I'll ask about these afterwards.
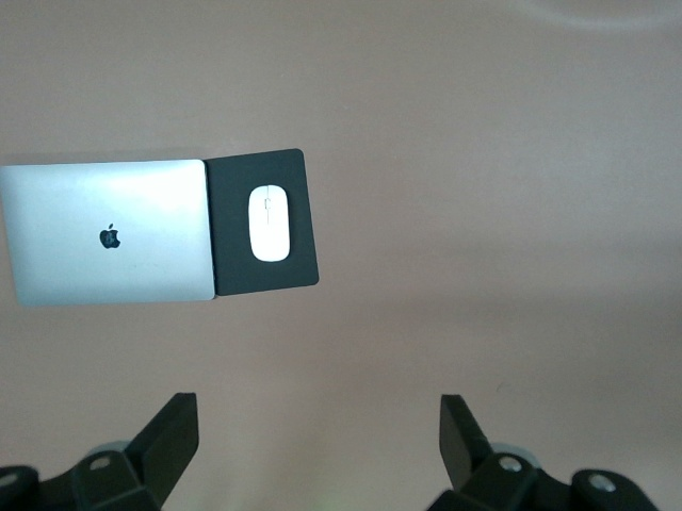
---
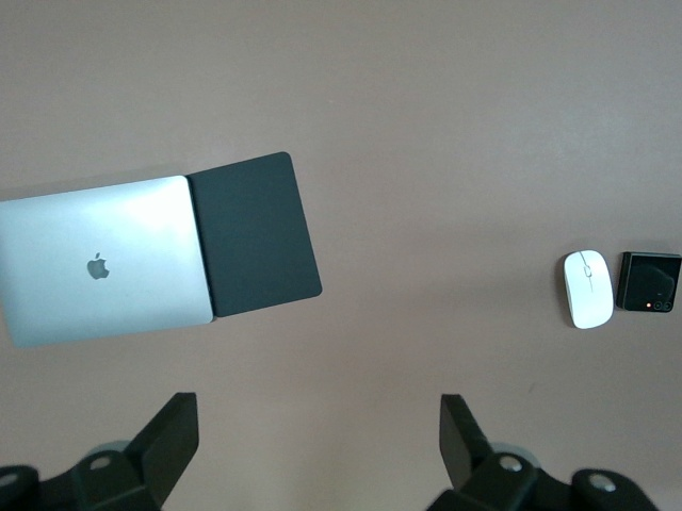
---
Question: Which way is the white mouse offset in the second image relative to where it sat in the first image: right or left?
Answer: right

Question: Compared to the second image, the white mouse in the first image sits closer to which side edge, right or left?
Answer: left

